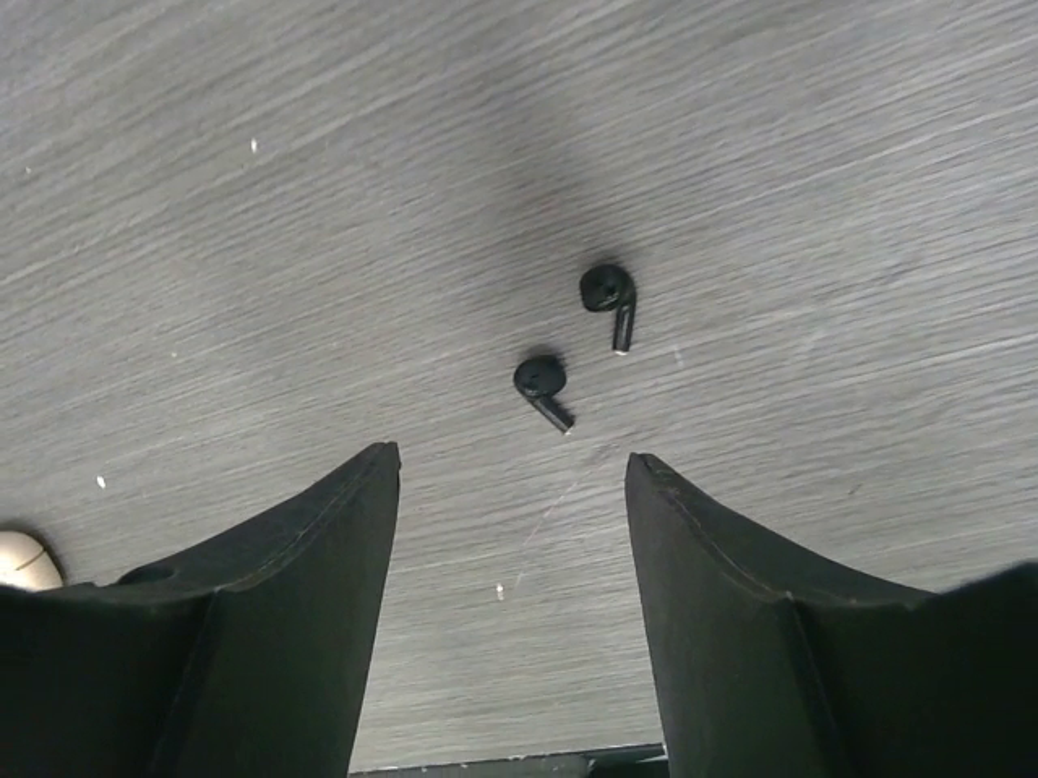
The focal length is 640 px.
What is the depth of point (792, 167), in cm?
18.9
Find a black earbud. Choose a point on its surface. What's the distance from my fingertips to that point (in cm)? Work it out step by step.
Where the fingertips would meet: at (509, 465), depth: about 14.9 cm
Black earbud: at (539, 380), depth: about 21.9 cm
Ahead = object depth - fingertip depth = 21.9 - 14.9 = 7.0 cm
Right of the fingertips: about 0.9 cm
Down from the fingertips: about -2.1 cm
Distance = sqrt(ahead^2 + right^2 + down^2) = sqrt(7.0^2 + 0.9^2 + (-2.1)^2) = 7.4 cm
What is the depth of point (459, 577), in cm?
26.9
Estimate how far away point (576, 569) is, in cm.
25.7
